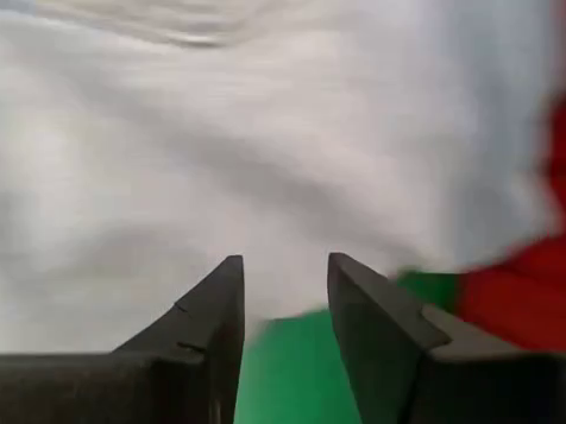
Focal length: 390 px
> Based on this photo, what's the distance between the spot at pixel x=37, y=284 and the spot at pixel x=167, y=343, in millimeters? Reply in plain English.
The real-world distance between the spot at pixel x=37, y=284 and the spot at pixel x=167, y=343 is approximately 114 millimeters.
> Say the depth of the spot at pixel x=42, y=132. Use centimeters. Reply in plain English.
Along the camera's viewing axis, the spot at pixel x=42, y=132 is 14.0 centimeters out.
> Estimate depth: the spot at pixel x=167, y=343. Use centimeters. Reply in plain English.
The camera sees the spot at pixel x=167, y=343 at a depth of 5.9 centimeters.
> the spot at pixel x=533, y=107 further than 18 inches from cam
no
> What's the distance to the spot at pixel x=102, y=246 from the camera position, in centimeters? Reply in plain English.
The z-distance from the camera to the spot at pixel x=102, y=246 is 15.0 centimeters.
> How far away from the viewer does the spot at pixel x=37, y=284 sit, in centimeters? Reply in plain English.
The estimated depth of the spot at pixel x=37, y=284 from the camera is 14.1 centimeters.
